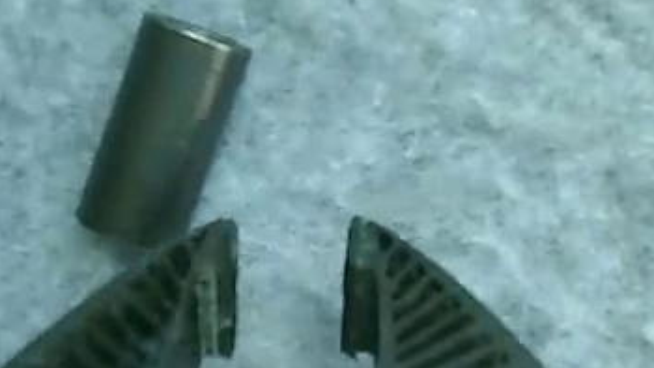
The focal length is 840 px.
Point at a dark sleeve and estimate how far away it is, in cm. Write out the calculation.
Pixel: (165, 127)
Endpoints: (125, 242), (199, 28)
Size in pixels = √((199 − 125)² + (242 − 28)²) = 226 px
Physical size ≈ 3.5 cm
Distance from the camera = focal length × physical size ÷ size in pixels = 840 × 3.5 ÷ 226 = 13.0 cm
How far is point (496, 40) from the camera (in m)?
0.135
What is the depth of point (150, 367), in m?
0.096
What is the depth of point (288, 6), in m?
0.136
